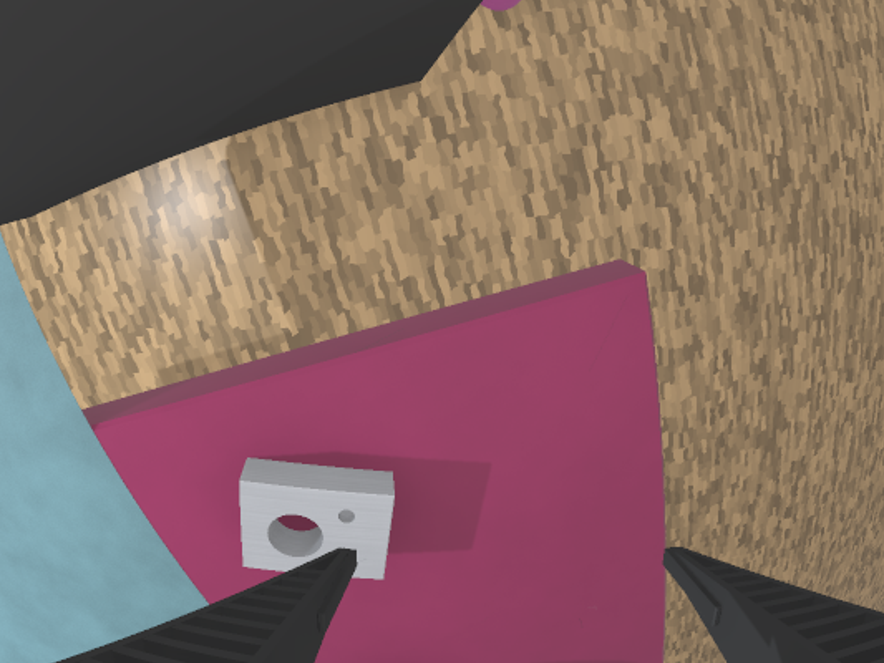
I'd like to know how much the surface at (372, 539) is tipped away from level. around 0 deg
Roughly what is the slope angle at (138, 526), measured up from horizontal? around 0 deg
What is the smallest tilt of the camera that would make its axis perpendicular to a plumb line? around 70 deg
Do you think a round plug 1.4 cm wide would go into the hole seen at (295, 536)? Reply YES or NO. YES
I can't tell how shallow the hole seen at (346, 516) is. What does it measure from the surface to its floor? around 0.4 cm
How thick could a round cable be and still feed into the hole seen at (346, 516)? around 0.7 cm
